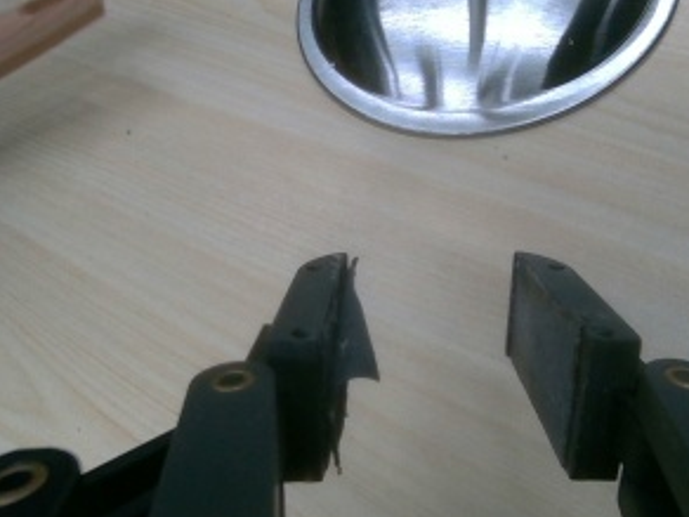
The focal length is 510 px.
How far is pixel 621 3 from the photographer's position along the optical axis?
167mm

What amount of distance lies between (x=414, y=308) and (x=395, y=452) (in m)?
0.044

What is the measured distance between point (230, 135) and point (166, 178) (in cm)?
3.2

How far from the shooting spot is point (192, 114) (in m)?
0.231

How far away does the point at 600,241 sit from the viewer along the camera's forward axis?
149 mm

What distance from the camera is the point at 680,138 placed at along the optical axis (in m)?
0.152

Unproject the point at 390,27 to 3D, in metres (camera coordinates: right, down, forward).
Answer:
(0.019, -0.092, 0.204)

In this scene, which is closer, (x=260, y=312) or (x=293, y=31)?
(x=260, y=312)

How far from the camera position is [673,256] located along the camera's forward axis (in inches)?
5.53

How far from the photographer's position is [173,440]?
0.059 m

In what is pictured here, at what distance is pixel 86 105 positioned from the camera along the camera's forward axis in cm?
25.8

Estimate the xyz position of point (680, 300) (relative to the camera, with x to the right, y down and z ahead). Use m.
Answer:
(0.094, 0.012, 0.136)

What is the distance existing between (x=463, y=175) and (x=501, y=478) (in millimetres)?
96

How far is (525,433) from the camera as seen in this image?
13.7 cm

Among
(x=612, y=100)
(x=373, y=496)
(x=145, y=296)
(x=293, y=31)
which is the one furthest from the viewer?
(x=293, y=31)

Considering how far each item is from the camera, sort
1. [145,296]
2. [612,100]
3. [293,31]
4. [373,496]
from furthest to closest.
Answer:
[293,31] > [145,296] > [612,100] > [373,496]

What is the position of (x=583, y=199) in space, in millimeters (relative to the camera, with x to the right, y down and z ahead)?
(76, -19, 156)

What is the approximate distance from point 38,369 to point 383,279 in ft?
0.456

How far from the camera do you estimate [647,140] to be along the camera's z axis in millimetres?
156

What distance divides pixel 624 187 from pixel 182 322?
157 mm

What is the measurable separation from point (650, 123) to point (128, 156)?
0.208 m

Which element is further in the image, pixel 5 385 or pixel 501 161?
pixel 5 385

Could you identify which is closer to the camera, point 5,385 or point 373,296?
point 373,296
